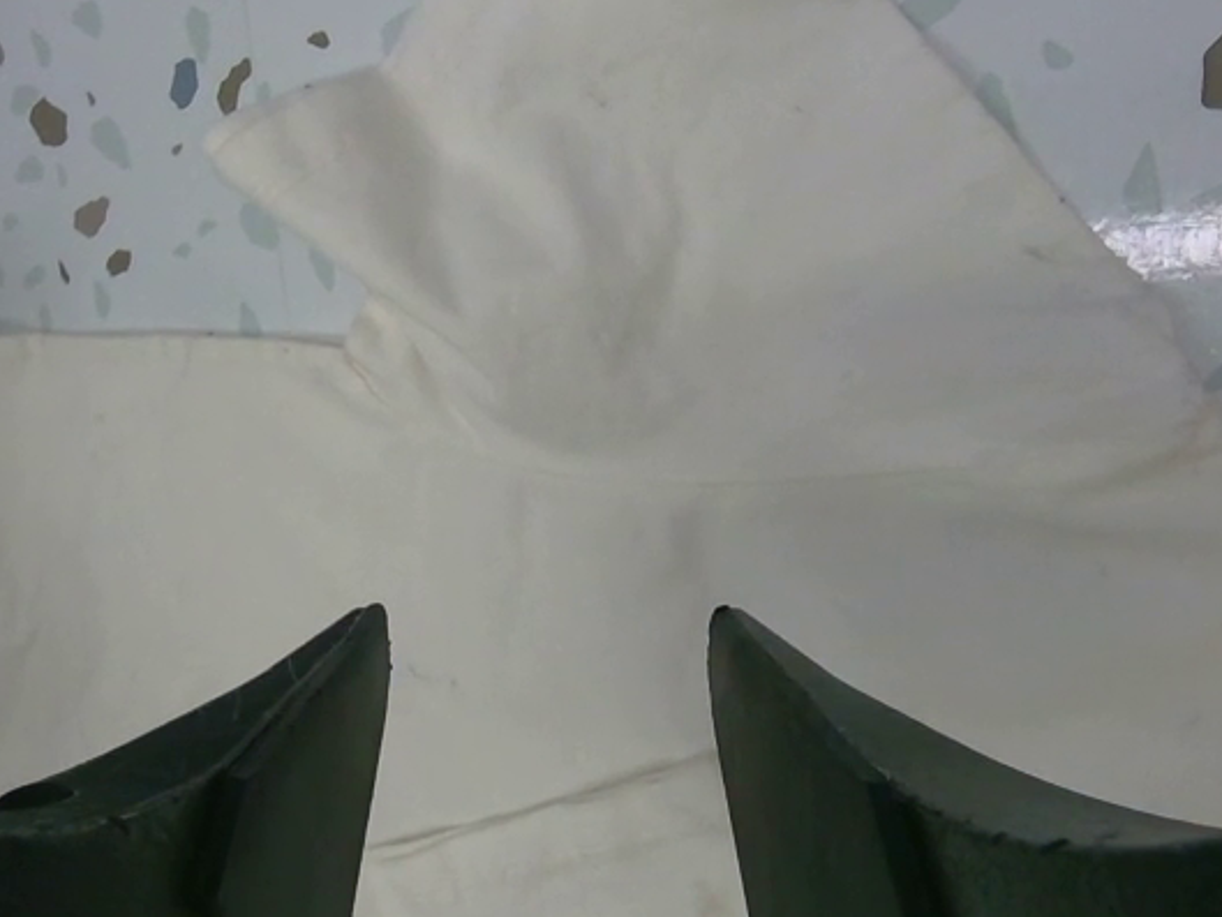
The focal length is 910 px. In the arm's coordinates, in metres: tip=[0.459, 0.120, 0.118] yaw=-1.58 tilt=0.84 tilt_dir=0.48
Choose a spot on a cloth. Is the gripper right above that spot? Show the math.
Cloth: pixel (733, 322)
Going straight down, the gripper lands at: (732, 533)
Error right in the image ≈ -0.001 m
Error up in the image ≈ 0.055 m
Image right, in the arm's axes = (cos(yaw), sin(yaw)) = (cos(-1.58), sin(-1.58)) = (-0.009, -1.000)
Image up, in the arm's axes = (-sin(yaw), cos(yaw)) = (1.000, -0.009)
Move = error right · image right + error up · image up = -0.001 · (-0.009, -1.000) + 0.055 · (1.000, -0.009) = (0.055, 0.001) m
New position = tip + move = (0.459, 0.120) + (0.055, 0.001) = (0.514, 0.121) m
Length of the move = √(0.055² + 0.001²) = 0.055 m
Lined up (within 0.02 m)? 0.055 ≥ 0.02, so no
